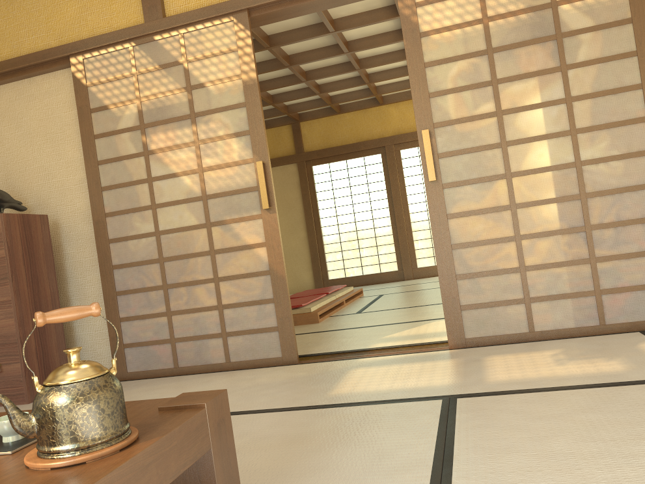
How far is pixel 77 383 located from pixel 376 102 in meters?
8.80

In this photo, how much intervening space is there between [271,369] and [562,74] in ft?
7.86

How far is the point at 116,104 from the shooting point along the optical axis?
3903mm

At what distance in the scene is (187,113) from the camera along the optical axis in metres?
3.78

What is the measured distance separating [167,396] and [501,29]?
2793mm

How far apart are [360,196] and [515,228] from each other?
20.9ft

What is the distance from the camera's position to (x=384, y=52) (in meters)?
7.26

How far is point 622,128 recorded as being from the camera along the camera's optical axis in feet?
10.3

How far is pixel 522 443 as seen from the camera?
5.80ft

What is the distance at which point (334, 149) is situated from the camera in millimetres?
9625

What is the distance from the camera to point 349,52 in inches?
263

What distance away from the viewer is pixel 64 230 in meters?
4.14

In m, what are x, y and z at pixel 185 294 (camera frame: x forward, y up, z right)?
(3.81, -0.35, -0.91)

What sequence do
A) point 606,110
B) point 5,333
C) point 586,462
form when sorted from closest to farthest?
point 586,462
point 606,110
point 5,333

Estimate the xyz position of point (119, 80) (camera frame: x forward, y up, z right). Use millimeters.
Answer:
(3899, 1087, -1370)

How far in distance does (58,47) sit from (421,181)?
250 inches

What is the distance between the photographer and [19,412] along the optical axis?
1120 mm

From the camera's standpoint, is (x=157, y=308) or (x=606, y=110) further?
(x=157, y=308)

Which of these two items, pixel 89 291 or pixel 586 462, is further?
pixel 89 291

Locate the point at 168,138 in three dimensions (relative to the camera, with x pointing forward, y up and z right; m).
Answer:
(3.82, 0.69, -1.02)

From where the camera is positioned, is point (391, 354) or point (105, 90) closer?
point (391, 354)

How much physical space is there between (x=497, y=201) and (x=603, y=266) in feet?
2.20

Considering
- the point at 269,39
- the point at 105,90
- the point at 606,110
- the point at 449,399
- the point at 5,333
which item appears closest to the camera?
the point at 449,399
